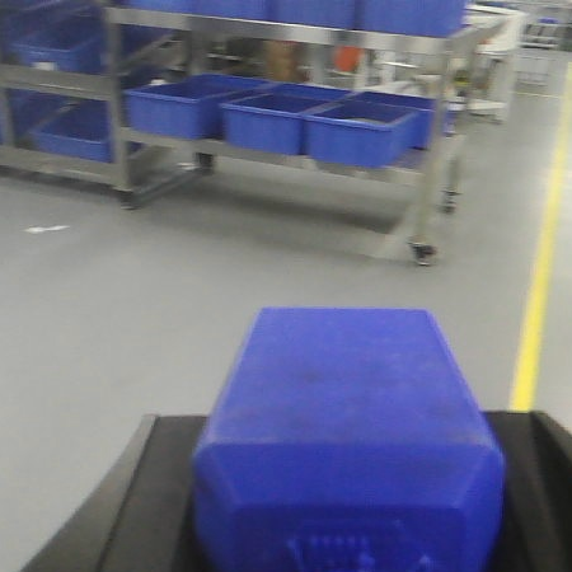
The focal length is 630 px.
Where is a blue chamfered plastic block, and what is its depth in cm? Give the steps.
Location: (348, 464)
Opposite edges: (193, 459), (502, 459)
Span in the image = 502 - 193 = 309 px
Real span ≈ 4.1 cm
Distance = focal length × real span / span in the image = 630 × 4.1 / 309 = 8.4 cm
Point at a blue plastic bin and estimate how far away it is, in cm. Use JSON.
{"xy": [179, 108], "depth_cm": 249.2}
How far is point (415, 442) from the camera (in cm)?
8.5
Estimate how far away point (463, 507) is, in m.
0.08
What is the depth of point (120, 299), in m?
2.15
